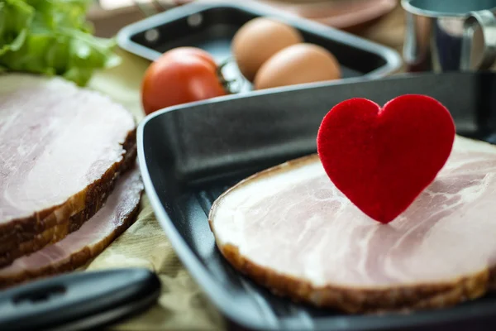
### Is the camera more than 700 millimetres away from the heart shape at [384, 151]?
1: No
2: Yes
1: No

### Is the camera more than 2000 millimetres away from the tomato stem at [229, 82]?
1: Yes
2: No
2: No

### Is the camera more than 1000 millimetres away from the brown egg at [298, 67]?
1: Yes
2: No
2: No

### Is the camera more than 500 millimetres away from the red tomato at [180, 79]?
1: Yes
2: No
1: Yes

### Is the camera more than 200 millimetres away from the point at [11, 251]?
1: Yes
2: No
1: Yes

